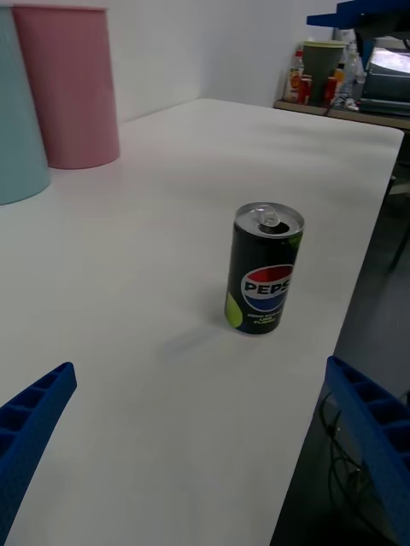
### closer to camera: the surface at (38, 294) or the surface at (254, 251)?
the surface at (254, 251)

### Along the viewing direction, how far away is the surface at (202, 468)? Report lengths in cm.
20.6 cm

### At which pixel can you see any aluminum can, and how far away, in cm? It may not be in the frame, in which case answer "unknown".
(265, 269), 25.0 cm

